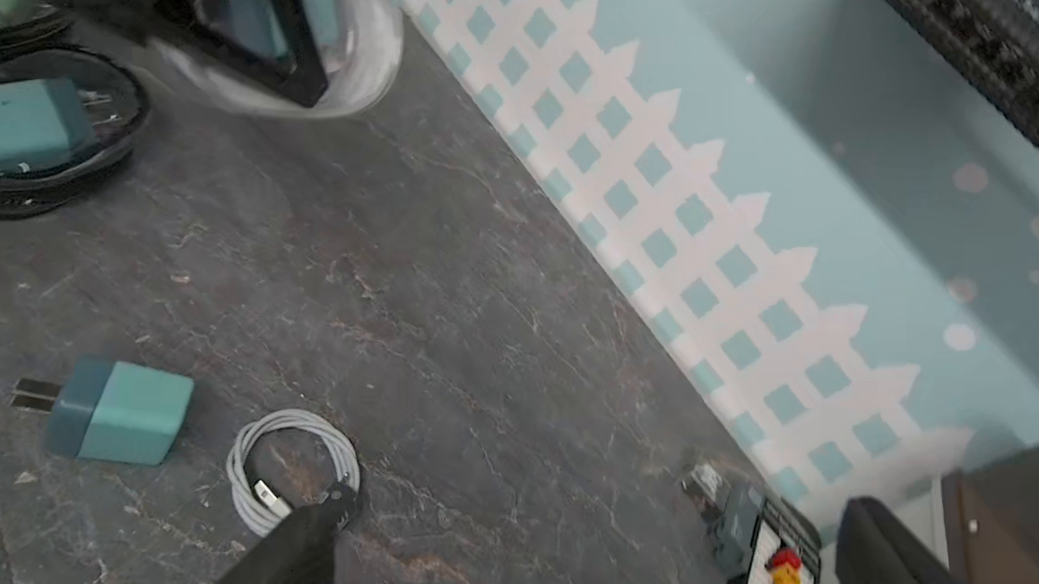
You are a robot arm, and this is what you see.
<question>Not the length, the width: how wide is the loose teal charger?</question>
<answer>That'd be about 43mm.</answer>
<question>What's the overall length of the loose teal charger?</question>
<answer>76mm, roughly.</answer>
